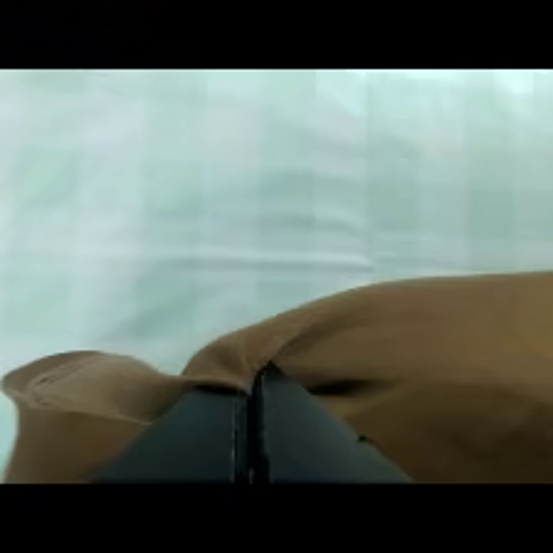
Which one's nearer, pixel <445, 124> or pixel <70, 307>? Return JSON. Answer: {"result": "pixel <70, 307>"}
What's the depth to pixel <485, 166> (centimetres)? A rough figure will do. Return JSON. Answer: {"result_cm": 44}
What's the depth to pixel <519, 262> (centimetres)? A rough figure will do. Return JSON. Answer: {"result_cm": 43}
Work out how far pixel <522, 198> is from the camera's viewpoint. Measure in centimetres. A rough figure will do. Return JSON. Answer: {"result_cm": 44}
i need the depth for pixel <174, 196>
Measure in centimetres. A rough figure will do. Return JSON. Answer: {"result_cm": 38}
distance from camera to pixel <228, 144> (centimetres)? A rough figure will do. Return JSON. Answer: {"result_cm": 40}
